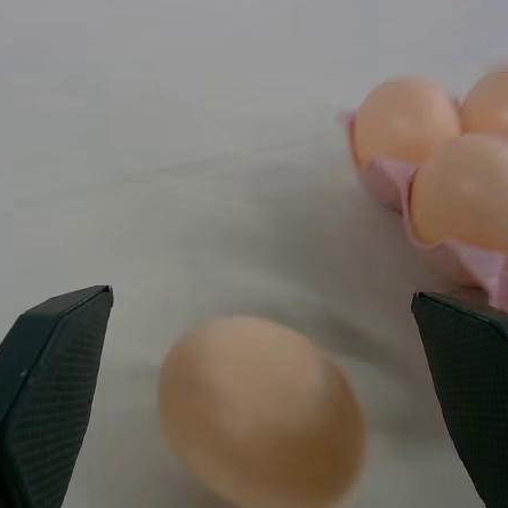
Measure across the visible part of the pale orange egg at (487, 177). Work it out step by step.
Real size ≈ 3.4 cm
Edges: (470, 243), (498, 138)
Size in pixels = √((498 − 470)² + (243 − 138)²) = 109 px
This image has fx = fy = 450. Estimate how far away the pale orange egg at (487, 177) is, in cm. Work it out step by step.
Distance from the camera = focal length × real size / size in pixels = 450 × 3.4 / 109 = 14.0 cm
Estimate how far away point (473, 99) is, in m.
0.158
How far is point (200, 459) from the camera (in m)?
0.093
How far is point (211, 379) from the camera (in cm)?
9.6
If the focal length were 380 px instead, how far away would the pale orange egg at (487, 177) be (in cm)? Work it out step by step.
Distance from the camera = focal length × real size / size in pixels = 380 × 3.4 / 109 = 11.9 cm
